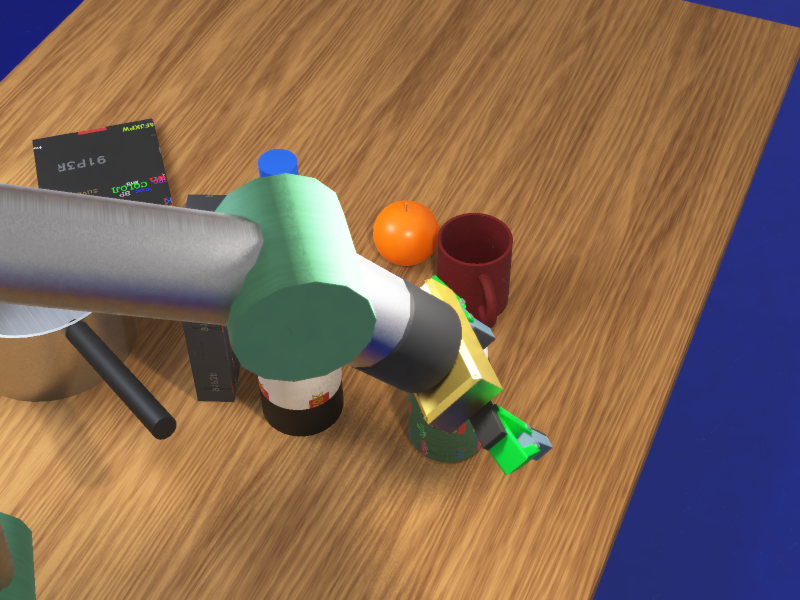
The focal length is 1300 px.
- additional distance pixel (772, 530) beyond the mug at (476, 247): 0.81 m
- sensor-to-pixel (260, 229) distance: 0.70 m
- pixel (42, 345) camera distance: 1.16 m
- the mug at (476, 247)–pixel (42, 345) distance: 0.43 m
- pixel (410, 399) depth estimate: 1.13 m
- lens-to-pixel (149, 478) distance: 1.16 m
- pixel (260, 229) / pixel (772, 530) distance: 1.61 m
